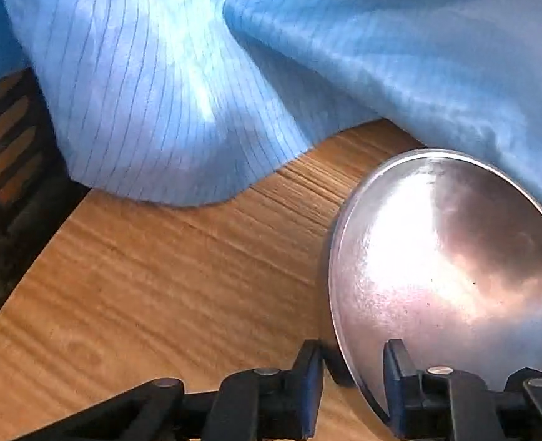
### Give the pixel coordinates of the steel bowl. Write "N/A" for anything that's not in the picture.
(460, 273)

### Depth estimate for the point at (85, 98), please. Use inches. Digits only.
5.6

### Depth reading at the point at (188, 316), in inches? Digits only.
7.8

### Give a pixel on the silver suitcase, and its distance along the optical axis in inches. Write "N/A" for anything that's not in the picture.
N/A

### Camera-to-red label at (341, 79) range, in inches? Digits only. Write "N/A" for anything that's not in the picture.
N/A

